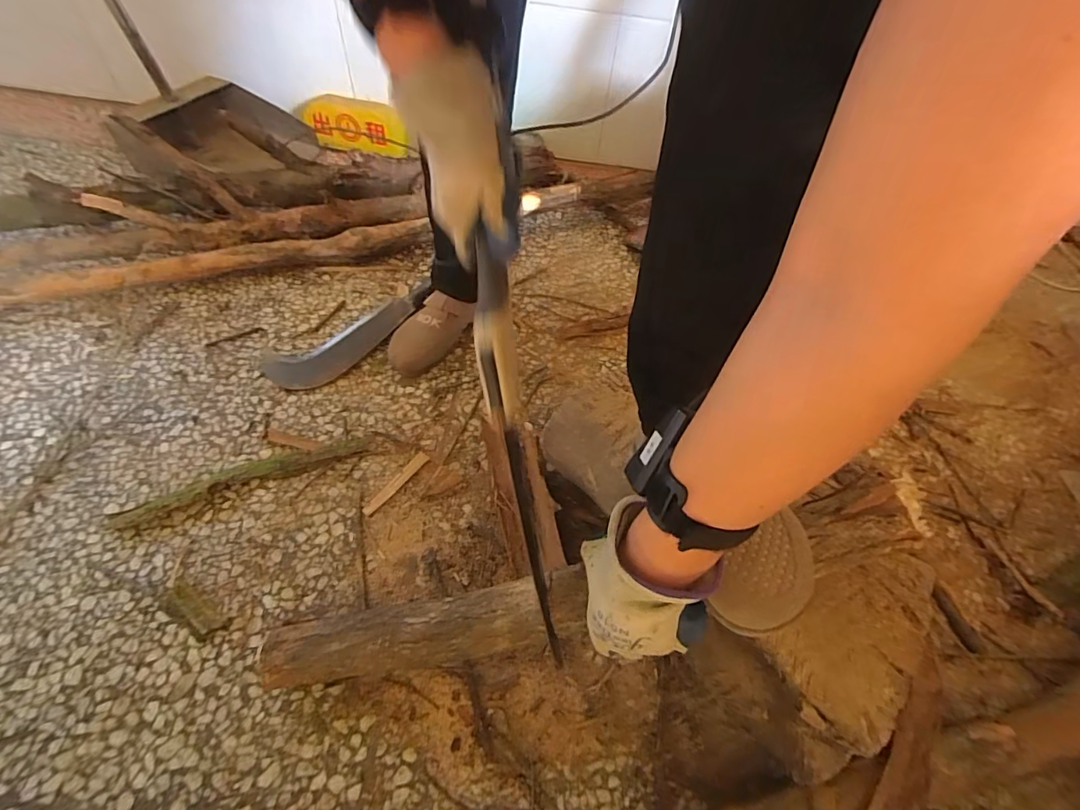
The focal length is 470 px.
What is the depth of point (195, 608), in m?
0.505
